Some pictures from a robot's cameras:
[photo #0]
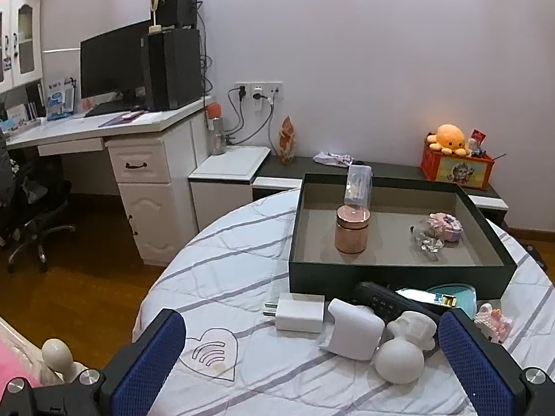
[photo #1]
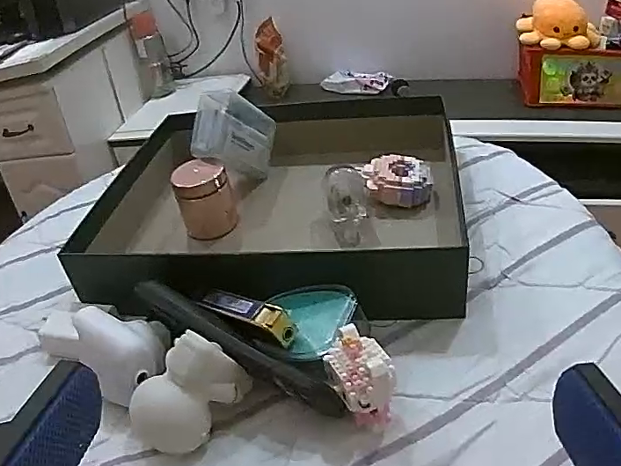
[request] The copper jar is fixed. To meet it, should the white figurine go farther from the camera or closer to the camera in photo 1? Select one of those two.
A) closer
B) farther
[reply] B
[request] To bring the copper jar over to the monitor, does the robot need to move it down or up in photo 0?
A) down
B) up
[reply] B
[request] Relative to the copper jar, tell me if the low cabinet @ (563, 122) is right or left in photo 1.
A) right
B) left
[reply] A
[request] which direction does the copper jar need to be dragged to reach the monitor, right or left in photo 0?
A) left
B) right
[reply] A
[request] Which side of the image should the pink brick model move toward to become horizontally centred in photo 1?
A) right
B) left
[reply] B
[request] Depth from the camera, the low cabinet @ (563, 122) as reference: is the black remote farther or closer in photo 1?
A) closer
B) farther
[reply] A
